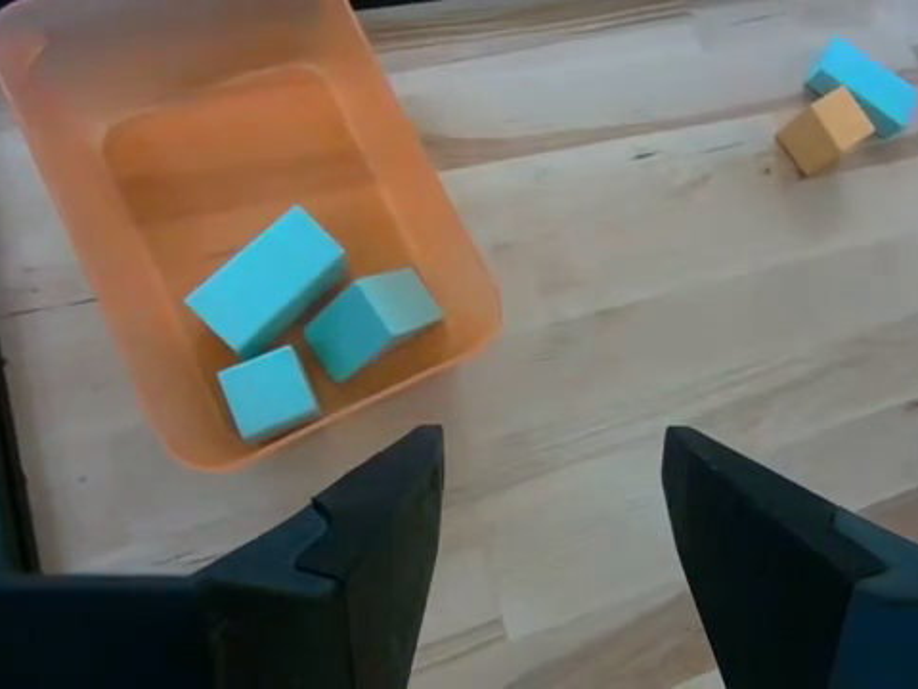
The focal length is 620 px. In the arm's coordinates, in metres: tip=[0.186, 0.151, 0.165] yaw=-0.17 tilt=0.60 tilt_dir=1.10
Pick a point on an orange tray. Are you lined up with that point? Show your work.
Orange tray: pixel (377, 163)
Where the gripper would land if lowered straight down: (454, 477)
Offset right in the picture ≈ -0.041 m
Offset up in the picture ≈ 0.149 m
Picture right, in the arm's axes = (cos(yaw), sin(yaw)) = (cos(-0.17), sin(-0.17)) = (0.986, -0.169)
Picture up, in the arm's axes = (-sin(yaw), cos(yaw)) = (0.169, 0.986)
Move = offset right × picture right + offset up × picture up = -0.041 × (0.986, -0.169) + 0.149 × (0.169, 0.986) = (-0.015, 0.154) m
New position = tip + move = (0.186, 0.151) + (-0.015, 0.154) = (0.171, 0.305) m
Distance to move = √((-0.015)² + 0.154²) = 0.155 m
Lined up (within 0.02 m)? 0.155 ≥ 0.02, so no
